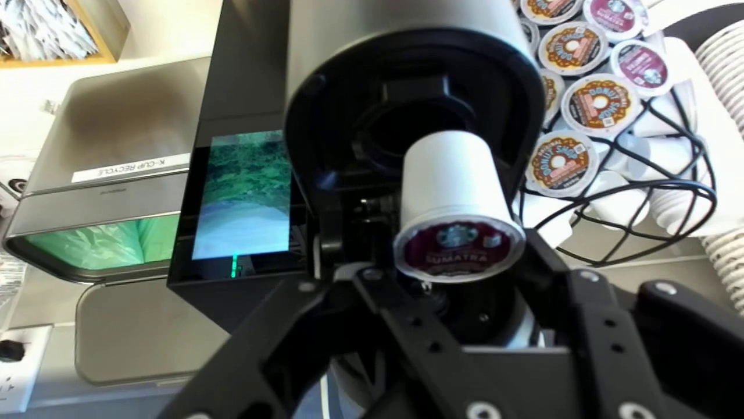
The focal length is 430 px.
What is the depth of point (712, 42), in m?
0.496
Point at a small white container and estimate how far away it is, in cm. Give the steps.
Position in the image: (458, 243)
Edges: (453, 282), (473, 134)
Size in the image = √((473 − 453)² + (282 − 134)²) = 149 px
True size ≈ 5.9 cm
Distance = focal length × true size / size in the image = 430 × 5.9 / 149 = 17.0 cm
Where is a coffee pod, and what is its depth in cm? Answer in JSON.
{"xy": [572, 51], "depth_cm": 33.8}
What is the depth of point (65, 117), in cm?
47.5
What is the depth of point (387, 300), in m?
0.109
